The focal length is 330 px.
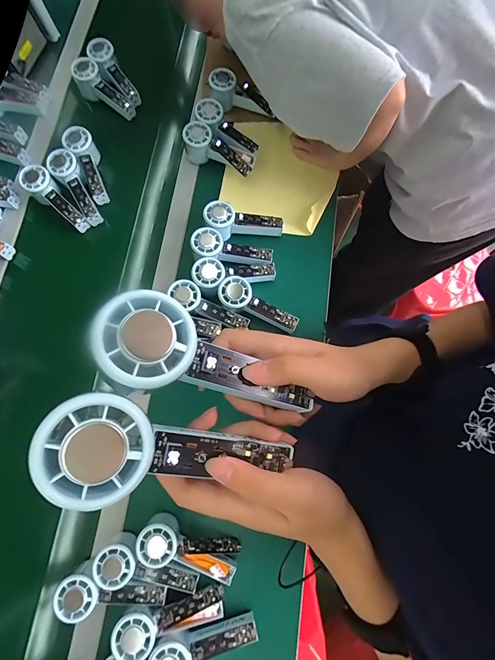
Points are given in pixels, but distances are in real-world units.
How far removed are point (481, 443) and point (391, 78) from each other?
445 mm

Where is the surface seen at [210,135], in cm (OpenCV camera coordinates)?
(-7.3, -38.2, 64.1)

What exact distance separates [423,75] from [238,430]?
53.3 centimetres

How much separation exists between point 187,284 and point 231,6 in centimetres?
40.8

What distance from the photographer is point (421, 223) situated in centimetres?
62.0

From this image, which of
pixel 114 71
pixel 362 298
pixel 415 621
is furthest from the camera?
pixel 362 298

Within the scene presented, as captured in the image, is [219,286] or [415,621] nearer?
[415,621]

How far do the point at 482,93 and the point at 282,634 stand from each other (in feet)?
2.870

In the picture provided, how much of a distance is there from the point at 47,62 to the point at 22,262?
515 mm

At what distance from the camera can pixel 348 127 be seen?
0.489 meters

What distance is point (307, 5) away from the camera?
0.424 meters

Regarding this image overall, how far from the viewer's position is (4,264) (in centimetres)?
63.8

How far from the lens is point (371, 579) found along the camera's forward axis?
0.723ft

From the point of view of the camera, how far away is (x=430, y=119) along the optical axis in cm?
48.3

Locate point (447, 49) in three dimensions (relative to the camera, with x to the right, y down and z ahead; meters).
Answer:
(0.265, -0.371, 0.432)

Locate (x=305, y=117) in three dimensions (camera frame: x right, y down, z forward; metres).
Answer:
(0.091, -0.335, 0.515)

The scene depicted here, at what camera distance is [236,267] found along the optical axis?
1.974ft

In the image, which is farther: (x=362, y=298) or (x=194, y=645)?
(x=362, y=298)

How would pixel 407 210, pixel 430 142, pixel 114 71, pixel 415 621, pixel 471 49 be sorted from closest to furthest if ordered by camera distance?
1. pixel 415 621
2. pixel 471 49
3. pixel 430 142
4. pixel 407 210
5. pixel 114 71

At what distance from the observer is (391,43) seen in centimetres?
43.0

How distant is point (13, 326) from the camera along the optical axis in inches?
27.09

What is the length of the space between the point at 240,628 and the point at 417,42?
84.1 cm

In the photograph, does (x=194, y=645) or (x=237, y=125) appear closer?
(x=194, y=645)
